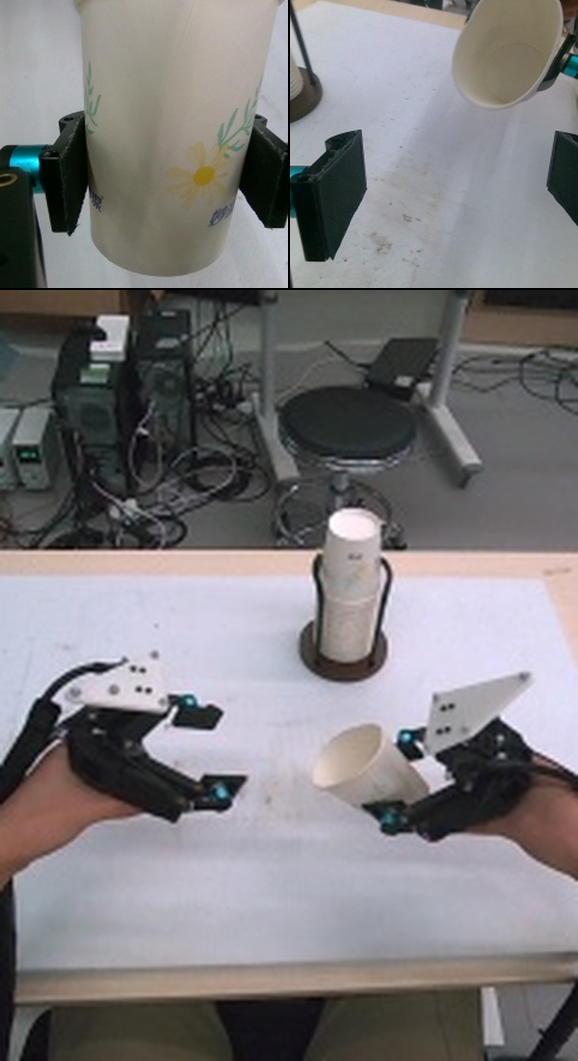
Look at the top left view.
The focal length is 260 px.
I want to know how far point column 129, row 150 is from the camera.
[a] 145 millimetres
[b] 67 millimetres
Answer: b
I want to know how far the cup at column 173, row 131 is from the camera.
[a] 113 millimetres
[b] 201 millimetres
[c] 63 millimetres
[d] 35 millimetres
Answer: c
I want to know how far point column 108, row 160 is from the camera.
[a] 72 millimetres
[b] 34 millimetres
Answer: a
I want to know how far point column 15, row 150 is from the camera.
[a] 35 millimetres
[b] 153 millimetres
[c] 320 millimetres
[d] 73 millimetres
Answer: d
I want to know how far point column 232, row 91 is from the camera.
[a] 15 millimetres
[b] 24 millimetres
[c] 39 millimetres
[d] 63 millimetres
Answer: d
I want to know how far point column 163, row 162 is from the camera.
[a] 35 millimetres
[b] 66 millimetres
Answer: b
